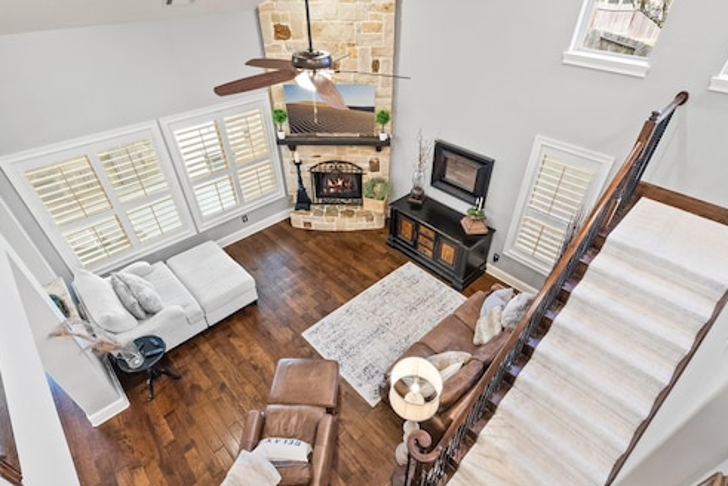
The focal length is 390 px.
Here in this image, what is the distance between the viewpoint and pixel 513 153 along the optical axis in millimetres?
4566

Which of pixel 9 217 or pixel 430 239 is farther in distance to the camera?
pixel 430 239

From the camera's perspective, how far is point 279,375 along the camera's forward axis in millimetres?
3844

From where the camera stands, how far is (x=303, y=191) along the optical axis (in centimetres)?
637

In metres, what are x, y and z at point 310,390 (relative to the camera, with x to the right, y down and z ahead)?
(-0.49, 1.39, 3.68)

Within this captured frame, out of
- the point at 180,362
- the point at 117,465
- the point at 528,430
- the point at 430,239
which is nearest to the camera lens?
the point at 528,430

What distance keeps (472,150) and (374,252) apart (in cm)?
210

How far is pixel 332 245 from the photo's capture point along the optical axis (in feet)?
20.3

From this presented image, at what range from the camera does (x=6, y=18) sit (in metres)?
3.19

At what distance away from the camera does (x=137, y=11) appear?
3.85 meters

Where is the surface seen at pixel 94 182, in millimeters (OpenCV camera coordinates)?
(-3159, -707, 4664)

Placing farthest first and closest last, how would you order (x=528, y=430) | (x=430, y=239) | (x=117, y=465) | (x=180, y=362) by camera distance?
(x=430, y=239), (x=180, y=362), (x=117, y=465), (x=528, y=430)

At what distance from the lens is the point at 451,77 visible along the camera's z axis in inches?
188

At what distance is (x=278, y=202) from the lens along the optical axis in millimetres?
6577

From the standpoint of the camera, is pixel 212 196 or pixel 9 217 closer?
pixel 9 217

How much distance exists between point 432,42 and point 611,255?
327 centimetres

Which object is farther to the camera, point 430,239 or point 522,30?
point 430,239

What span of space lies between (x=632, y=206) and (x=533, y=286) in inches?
70.5

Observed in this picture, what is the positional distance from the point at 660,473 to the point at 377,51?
5167mm

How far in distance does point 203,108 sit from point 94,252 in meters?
2.27

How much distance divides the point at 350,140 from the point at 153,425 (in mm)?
4321

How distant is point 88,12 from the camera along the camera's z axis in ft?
11.7

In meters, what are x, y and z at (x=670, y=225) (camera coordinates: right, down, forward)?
(2.71, -0.15, 3.34)
